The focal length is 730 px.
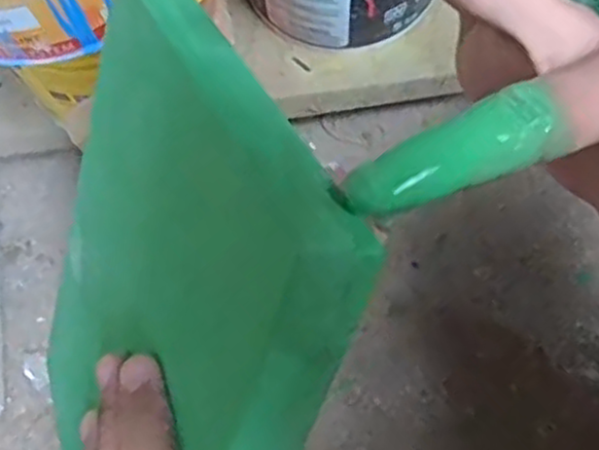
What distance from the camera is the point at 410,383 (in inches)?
25.18

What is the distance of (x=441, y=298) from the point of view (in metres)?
0.644

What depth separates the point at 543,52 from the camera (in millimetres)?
183

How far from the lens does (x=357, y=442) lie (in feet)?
2.081

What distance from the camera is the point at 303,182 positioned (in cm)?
16.4

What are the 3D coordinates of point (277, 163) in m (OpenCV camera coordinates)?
(-0.005, -0.015, 0.168)

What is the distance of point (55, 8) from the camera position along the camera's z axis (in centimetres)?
34.4

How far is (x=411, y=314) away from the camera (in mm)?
644

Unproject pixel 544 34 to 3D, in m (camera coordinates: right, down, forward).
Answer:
(0.062, -0.048, 0.182)

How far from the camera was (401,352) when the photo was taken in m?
0.643

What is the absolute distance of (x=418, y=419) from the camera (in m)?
0.635

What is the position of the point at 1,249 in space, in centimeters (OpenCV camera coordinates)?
(-26.9, 2.1, 65.7)
